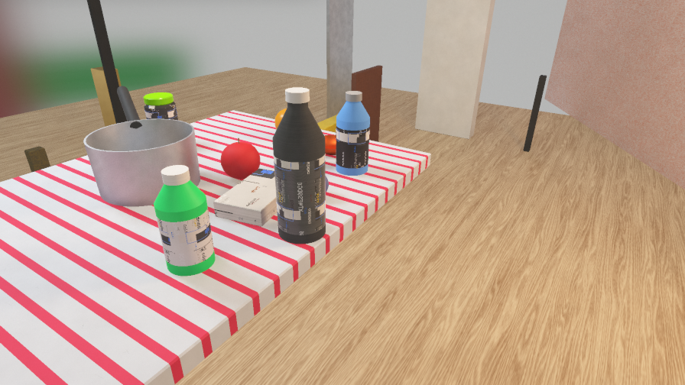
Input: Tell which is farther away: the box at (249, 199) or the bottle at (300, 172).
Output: The box
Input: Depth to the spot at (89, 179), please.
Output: 76.3 centimetres
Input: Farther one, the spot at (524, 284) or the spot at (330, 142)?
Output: The spot at (524, 284)
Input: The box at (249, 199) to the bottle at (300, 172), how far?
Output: 14.4 centimetres
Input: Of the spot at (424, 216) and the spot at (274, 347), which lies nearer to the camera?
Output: The spot at (274, 347)
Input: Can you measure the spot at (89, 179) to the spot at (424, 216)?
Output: 200.4 centimetres
